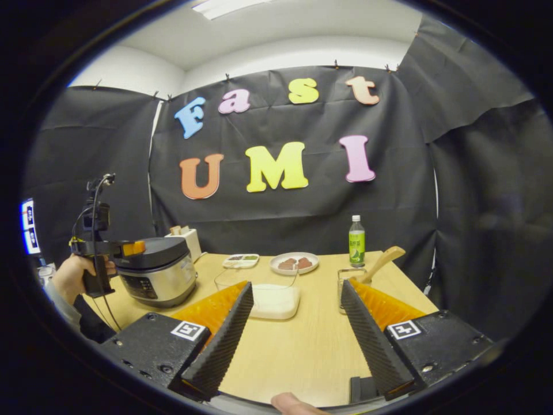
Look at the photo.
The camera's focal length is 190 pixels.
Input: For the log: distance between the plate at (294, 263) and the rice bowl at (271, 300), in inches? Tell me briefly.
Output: About 12.8 in, straight-line.
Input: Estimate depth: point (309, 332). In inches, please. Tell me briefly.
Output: 11.3 in or so.
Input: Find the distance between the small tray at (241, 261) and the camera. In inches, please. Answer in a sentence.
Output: I'd say 30.7 in.
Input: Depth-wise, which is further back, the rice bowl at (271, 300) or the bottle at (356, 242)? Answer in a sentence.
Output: The bottle, it's more distant.
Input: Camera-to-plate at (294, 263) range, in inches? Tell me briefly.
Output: Looks like 27.8 in.
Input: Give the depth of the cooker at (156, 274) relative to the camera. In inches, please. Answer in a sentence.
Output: It's 13.9 in away.
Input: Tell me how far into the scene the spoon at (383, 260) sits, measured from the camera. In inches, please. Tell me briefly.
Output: 12.3 in, roughly.
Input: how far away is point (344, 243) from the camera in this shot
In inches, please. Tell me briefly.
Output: Maybe 36.6 in.
